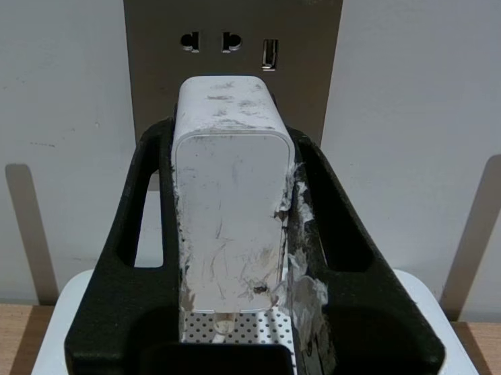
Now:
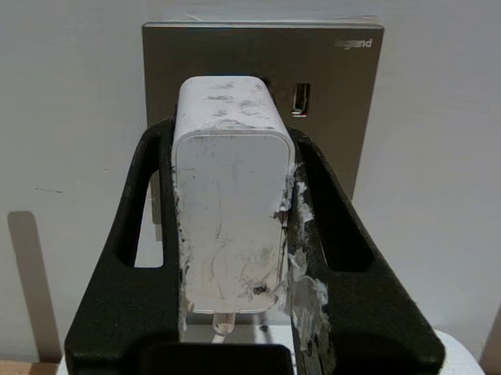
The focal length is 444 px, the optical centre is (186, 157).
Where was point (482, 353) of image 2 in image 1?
[442, 291]
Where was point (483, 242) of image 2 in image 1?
[442, 188]
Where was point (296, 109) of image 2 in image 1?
[266, 64]
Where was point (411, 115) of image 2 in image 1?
[374, 69]
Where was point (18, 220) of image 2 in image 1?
[15, 173]
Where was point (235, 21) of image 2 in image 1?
out of view
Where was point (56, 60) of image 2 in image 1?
[45, 20]
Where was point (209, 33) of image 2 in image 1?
out of view
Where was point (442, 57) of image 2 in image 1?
[401, 14]
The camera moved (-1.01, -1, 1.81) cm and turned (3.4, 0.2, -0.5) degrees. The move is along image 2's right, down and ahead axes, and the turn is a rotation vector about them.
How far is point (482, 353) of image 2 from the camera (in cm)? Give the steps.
Same point in image 1: (442, 291)
Lens distortion: small
With the camera's turn undone = (442, 291) rotated by (-3.4, -0.2, 0.5) degrees = (444, 322)
Parallax in x = 444 - 482 = -38 px
Pixels from centre = 444 - 186 = 258 px
Depth = (focal length * move right - pixels from centre * move ahead) / parallax = (444 * (-1.01) - 258 * 1.81) / (-38) = (-448.44 - 466.98) / (-38) = -915.42 / (-38) = 24.1 cm
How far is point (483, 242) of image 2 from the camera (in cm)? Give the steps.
Same point in image 1: (442, 188)
Lens distortion: small
With the camera's turn undone = (442, 188) rotated by (-3.4, -0.2, 0.5) degrees = (441, 217)
Parallax in x = 441 - 483 = -42 px
Pixels from centre = 441 - 186 = 255 px
Depth = (focal length * move right - pixels from centre * move ahead) / parallax = (444 * (-1.01) - 255 * 1.81) / (-42) = (-448.44 - 461.55) / (-42) = -909.99 / (-42) = 21.7 cm
